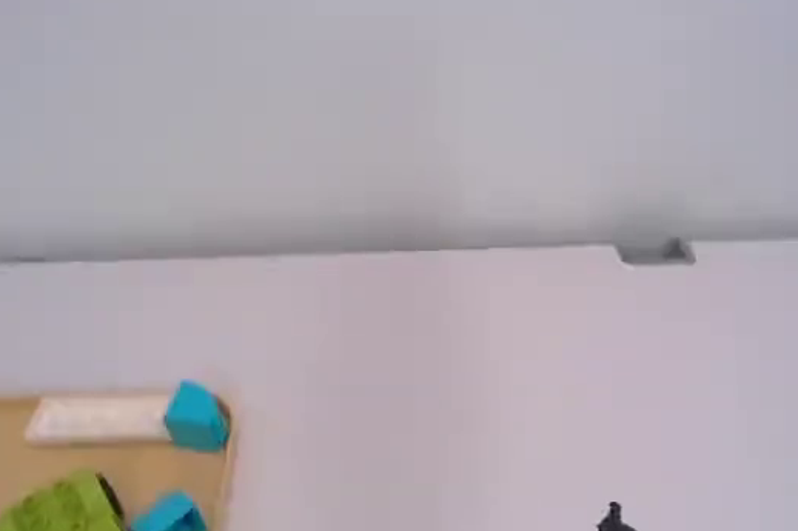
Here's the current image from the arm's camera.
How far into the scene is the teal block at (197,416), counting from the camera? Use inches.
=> 14.5
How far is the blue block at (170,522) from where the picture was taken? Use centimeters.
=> 32.1
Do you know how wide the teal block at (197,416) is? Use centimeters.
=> 4.2
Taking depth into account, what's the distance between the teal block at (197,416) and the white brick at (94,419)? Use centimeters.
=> 7.7
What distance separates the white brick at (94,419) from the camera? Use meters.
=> 0.389
